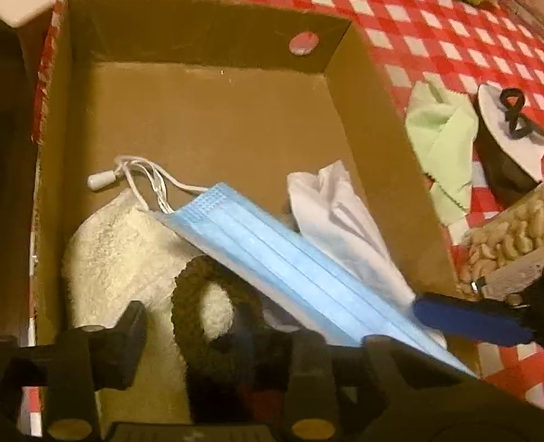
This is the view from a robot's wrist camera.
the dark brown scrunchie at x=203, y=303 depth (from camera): 157 mm
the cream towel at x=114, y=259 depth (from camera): 195 mm
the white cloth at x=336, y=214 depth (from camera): 207 mm
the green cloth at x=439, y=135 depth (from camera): 360 mm
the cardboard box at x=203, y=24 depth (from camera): 273 mm
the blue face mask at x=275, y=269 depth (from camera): 179 mm
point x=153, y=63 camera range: 294 mm
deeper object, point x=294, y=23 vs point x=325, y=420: point x=294, y=23
